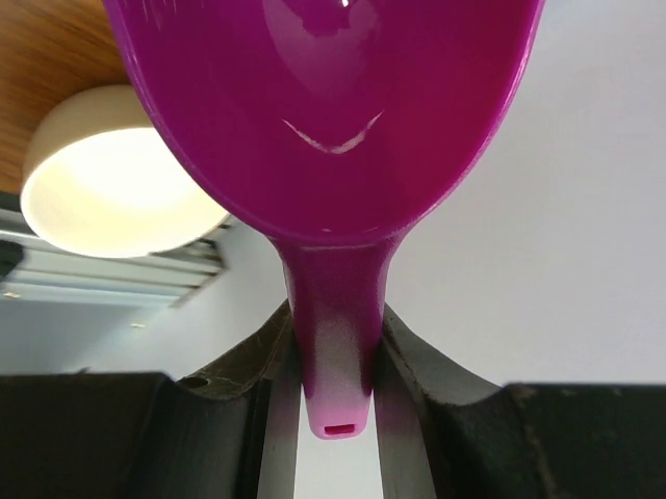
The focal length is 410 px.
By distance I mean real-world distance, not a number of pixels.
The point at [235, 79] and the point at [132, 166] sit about 6.6 in from each other.
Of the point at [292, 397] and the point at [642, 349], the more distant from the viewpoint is the point at [642, 349].
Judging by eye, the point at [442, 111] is 2.9 in from the camera.
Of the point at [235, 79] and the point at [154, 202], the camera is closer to the point at [235, 79].
